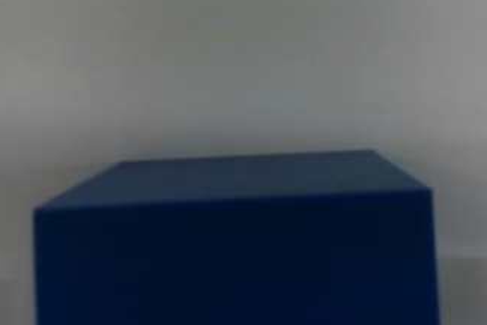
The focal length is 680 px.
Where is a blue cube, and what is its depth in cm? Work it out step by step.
Location: (238, 250)
Edge pixels: (35, 247), (435, 247)
Size in pixels = 435 − 35 = 400 px
Actual size ≈ 6.3 cm
Depth = focal length × actual size ÷ size in pixels = 680 × 6.3 ÷ 400 = 10.7 cm
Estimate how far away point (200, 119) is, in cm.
14.0
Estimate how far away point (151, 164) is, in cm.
13.7
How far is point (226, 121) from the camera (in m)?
0.140
